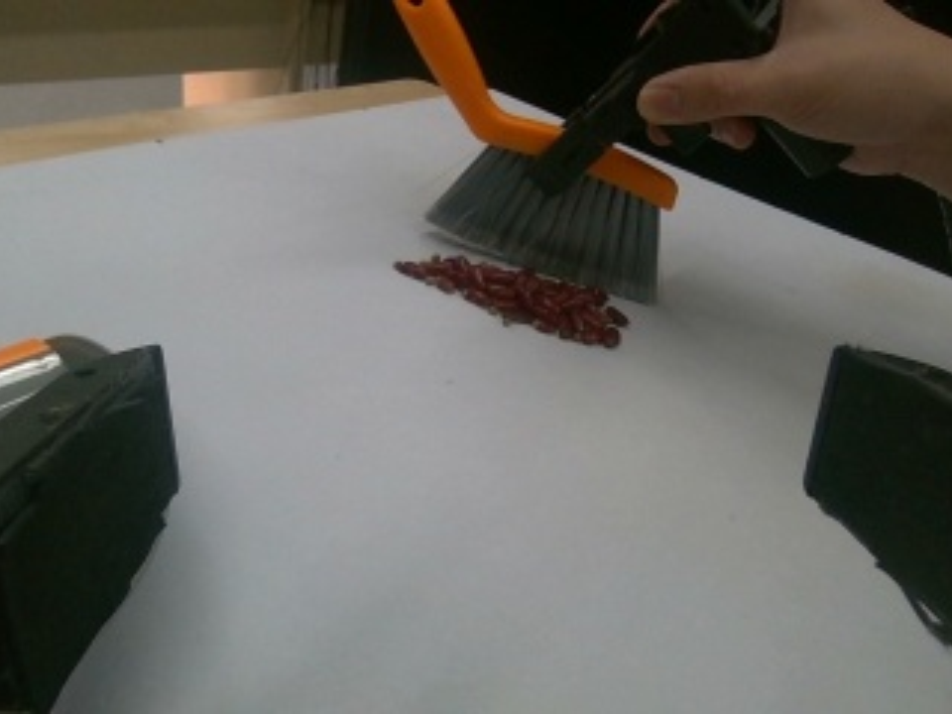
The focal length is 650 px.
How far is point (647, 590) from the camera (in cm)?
21.7
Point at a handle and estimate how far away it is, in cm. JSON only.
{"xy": [513, 132], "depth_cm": 35.0}
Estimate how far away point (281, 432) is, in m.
0.243
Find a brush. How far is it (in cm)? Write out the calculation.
Pixel: (578, 233)
Opposite edges: (455, 240), (545, 125)
Span in the image = √((545 - 455)² + (240 - 125)²) = 146 px
True span ≈ 8.5 cm
Depth = focal length · true span / span in the image = 650 · 8.5 / 146 = 37.8 cm
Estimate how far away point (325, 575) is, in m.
0.199
